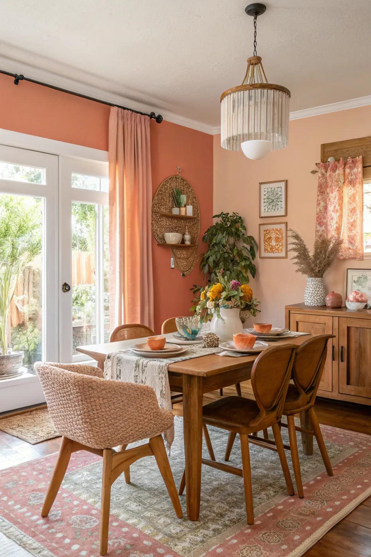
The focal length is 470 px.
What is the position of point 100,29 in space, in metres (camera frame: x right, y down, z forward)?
(-0.57, -1.68, 3.15)

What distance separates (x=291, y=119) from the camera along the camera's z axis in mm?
4816

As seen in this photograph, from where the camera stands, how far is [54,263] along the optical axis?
13.0 ft

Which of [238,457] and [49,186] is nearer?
[238,457]

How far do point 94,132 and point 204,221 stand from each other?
5.68 ft

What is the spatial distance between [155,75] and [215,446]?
117 inches

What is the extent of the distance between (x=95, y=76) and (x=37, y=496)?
324cm

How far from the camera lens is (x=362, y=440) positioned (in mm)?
3146

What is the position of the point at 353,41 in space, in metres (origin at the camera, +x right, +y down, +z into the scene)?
(1.17, -1.66, 3.26)

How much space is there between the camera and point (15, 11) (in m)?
2.91

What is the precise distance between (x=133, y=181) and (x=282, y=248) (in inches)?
67.9

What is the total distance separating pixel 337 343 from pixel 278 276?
1.21m

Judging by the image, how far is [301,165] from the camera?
4777 millimetres

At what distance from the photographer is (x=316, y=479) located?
2.56 m

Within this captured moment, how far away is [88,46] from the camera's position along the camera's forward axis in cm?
340

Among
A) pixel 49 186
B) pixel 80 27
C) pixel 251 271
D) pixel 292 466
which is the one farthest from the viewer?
pixel 251 271

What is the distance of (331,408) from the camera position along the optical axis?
3.93 m

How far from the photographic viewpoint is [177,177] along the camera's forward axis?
16.5 feet

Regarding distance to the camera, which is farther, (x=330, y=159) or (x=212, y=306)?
(x=330, y=159)

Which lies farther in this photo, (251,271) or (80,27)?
(251,271)

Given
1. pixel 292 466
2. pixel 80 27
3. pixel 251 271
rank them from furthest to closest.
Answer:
pixel 251 271, pixel 80 27, pixel 292 466

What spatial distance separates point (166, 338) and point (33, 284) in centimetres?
161

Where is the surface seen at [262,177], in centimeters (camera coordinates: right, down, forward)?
(84, -111, 509)
